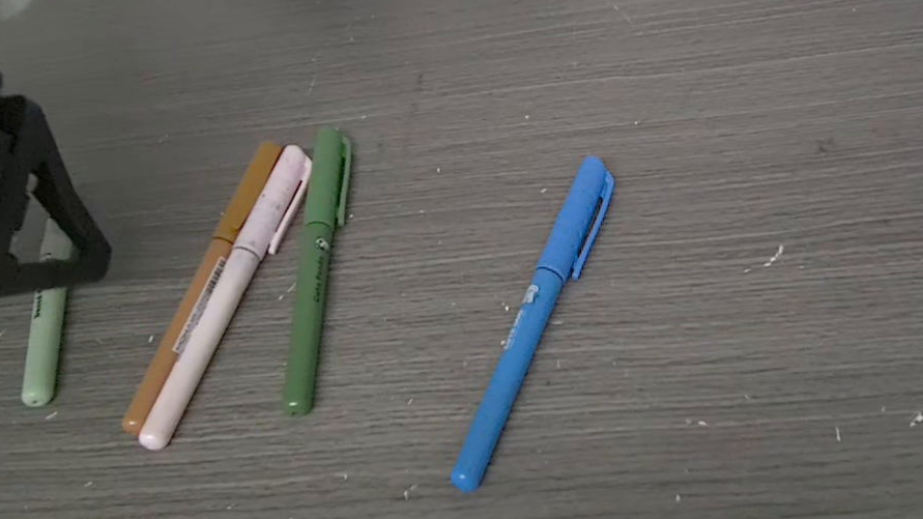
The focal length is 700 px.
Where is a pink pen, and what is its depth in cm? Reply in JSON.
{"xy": [275, 209], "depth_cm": 31.8}
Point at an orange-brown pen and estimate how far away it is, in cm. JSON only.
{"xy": [267, 149], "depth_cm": 34.2}
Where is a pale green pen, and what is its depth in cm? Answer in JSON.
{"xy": [47, 317], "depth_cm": 30.0}
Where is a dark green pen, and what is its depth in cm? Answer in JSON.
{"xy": [329, 145], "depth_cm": 33.7}
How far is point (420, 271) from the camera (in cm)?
29.6
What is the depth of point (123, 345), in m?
0.296
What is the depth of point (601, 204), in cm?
29.7
